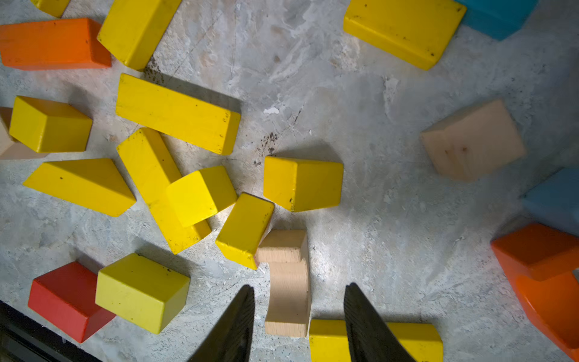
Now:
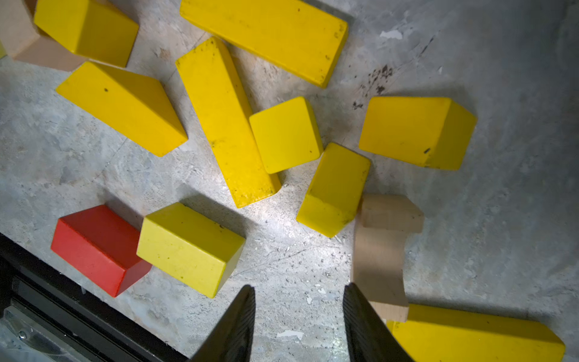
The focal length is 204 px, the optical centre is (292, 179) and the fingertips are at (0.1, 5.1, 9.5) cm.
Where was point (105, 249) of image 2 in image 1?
[71, 301]
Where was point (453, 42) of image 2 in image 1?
[314, 112]
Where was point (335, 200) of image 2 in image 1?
[239, 241]
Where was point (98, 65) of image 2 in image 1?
[53, 162]
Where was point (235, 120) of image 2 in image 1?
[163, 186]
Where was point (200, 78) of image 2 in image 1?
[134, 158]
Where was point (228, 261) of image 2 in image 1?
[167, 300]
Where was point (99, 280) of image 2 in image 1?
[68, 329]
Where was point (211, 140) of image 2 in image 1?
[148, 203]
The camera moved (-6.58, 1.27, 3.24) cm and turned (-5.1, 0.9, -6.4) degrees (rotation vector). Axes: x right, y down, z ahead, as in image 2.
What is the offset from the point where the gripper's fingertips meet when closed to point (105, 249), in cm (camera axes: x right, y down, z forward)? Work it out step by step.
Same point in image 1: (71, 301)
Lens distortion: small
Corrected for the turn = (71, 301) rotated by (5.1, -0.9, 6.4) degrees = (63, 255)
Shift in x = 63 − 105 = -42 px
Pixels from centre = 63 − 292 = -229 px
Depth = (focal length × move right − pixels from centre × move ahead) / shift = (204 × (-6.58) − (-229) × 3.24) / (-42) = (-1342.32 − (-741.96)) / (-42) = -600.36 / (-42) = 14.3 cm
Right of the camera ≈ -13.3 cm
Down from the camera ≈ 4.6 cm
From the fingertips = (right, down, depth) − fingertips = (-13.3, 4.6, 14.3) − (0.1, 5.1, 9.5) = (-13.4, -0.5, 4.8) cm
If I closed now, would that point be between the fingertips? no
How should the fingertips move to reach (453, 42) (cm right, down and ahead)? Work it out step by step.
Same point in image 1: (314, 112)
Lens distortion: small
Corrected for the turn = (314, 112) rotated by (5.1, -0.9, 6.4) degrees = (320, 94)
Shift in x = 320 − 453 = -133 px
Pixels from centre = 320 − 292 = 28 px
Depth = (focal length × move right − pixels from centre × move ahead) / shift = (204 × (-6.58) − 28 × 3.24) / (-133) = (-1342.32 − 90.72) / (-133) = -1433.04 / (-133) = 10.8 cm
Right of the camera ≈ 8.5 cm
Down from the camera ≈ -6.8 cm
From the fingertips = (right, down, depth) − fingertips = (8.5, -6.8, 10.8) − (0.1, 5.1, 9.5) = (8.4, -11.9, 1.3) cm
If I closed now, would that point be between the fingertips? no
